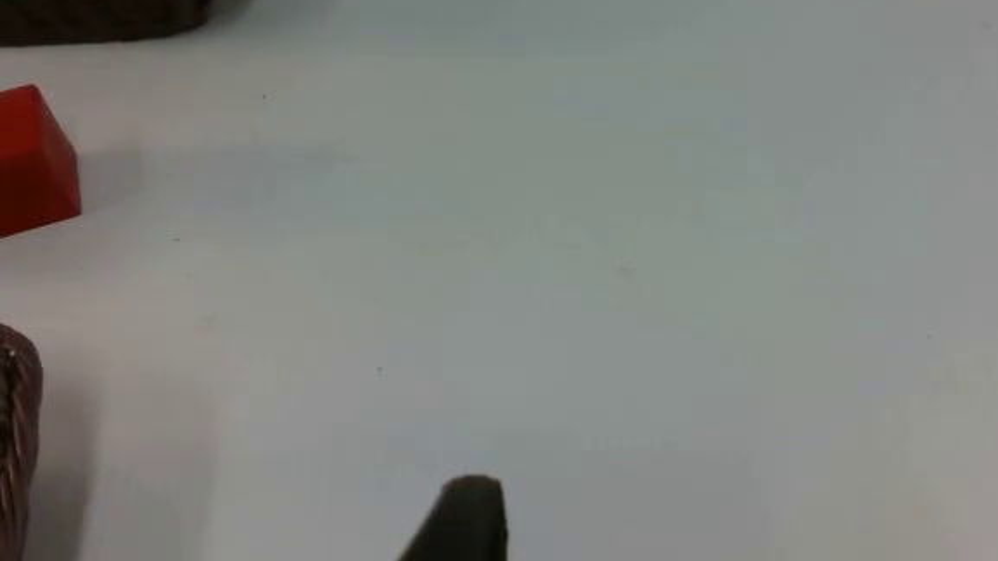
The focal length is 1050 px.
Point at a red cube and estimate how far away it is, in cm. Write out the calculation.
Location: (40, 184)
Edges: (40, 92), (40, 225)
Apparent size = 225 - 92 = 133 px
Real size: about 6.6 cm
Distance from the camera = focal length * real size / apparent size = 1050 * 6.6 / 133 = 52.1 cm
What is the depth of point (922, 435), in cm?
43.3
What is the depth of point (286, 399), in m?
0.459
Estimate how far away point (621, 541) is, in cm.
40.9
